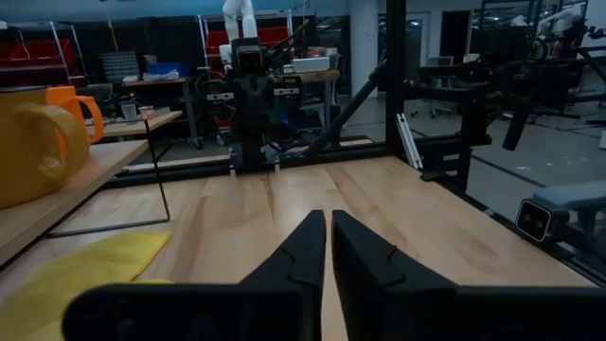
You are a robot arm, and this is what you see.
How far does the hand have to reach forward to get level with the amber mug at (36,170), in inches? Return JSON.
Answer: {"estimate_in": 6.4}
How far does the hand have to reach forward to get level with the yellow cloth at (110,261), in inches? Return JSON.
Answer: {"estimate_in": 10.1}
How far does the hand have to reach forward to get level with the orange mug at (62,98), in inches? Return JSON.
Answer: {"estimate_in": 11.3}
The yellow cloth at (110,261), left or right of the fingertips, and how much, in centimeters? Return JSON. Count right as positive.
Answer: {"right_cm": -28.1}
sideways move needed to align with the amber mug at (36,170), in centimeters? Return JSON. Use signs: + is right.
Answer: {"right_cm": -25.4}
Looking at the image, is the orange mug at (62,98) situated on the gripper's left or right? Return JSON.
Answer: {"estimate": "left"}
